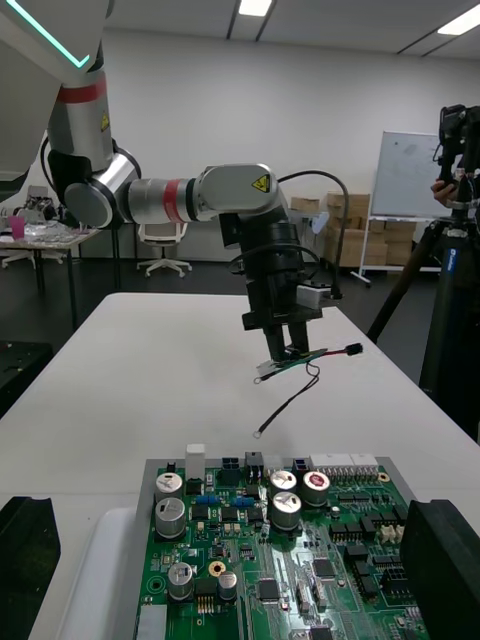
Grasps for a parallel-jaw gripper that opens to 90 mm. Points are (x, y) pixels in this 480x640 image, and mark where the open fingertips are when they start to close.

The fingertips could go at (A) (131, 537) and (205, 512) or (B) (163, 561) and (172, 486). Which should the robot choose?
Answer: A

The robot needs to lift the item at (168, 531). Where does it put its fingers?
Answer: [[136, 527], [203, 521]]

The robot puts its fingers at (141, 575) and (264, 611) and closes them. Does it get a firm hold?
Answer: Yes

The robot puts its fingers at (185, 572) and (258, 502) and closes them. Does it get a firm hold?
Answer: No

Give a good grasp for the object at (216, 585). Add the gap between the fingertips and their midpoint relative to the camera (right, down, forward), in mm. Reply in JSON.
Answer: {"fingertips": [[148, 594], [252, 581]], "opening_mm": 55, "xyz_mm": [-17, 139, 203]}

